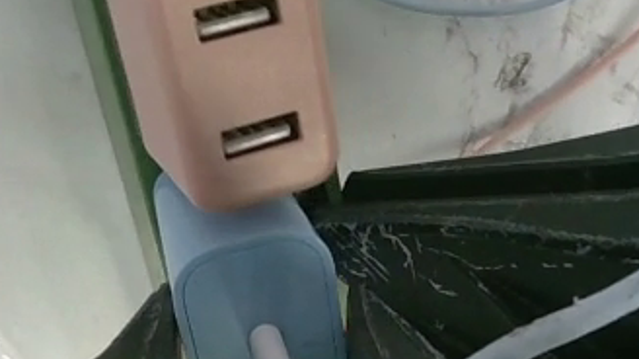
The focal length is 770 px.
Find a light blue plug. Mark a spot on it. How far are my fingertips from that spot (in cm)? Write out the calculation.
Where the fingertips would meet: pixel (269, 311), depth ≈ 14.9 cm
Light blue plug: pixel (248, 270), depth ≈ 12.5 cm
Ahead = object depth - fingertip depth = 12.5 - 14.9 = -2.4 cm
Right of the fingertips ≈ -0.3 cm
Down from the fingertips ≈ -1.0 cm
Straight-line distance = √(ahead² + right² + down²) = √((-2.4)² + (-0.3)² + (-1.0)²) = 2.6 cm
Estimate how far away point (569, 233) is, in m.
0.132
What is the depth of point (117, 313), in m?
0.203
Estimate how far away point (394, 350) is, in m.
0.109
